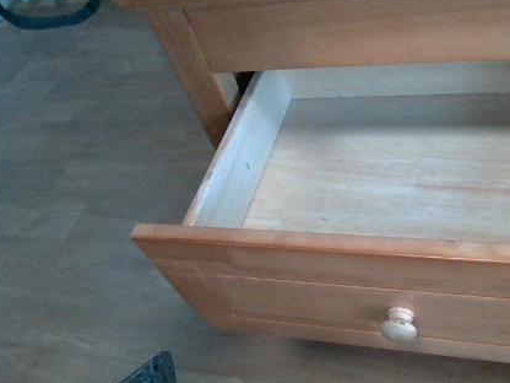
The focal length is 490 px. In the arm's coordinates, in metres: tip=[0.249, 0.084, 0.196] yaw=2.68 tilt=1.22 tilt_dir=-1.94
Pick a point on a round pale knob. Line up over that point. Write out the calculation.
Round pale knob: at (399, 327)
Going straight down, the gripper lands: below the image
Error right in the image ~ -0.003 m
Error up in the image ~ 0.123 m
Image right, in the arm's axes = (cos(yaw), sin(yaw)) = (cos(2.68), sin(2.68)) = (-0.895, 0.445)
Image up, in the arm's axes = (-sin(yaw), cos(yaw)) = (-0.445, -0.895)
Move = error right * image right + error up * image up = -0.003 * (-0.895, 0.445) + 0.123 * (-0.445, -0.895) = (-0.052, -0.111) m
Goal = tip + move = (0.249, 0.084) + (-0.052, -0.111) = (0.197, -0.027) m
Distance to move = sqrt((-0.052)**2 + (-0.111)**2) = 0.123 m
Already lined up (within 0.02 m)? 0.123 >= 0.02, so no
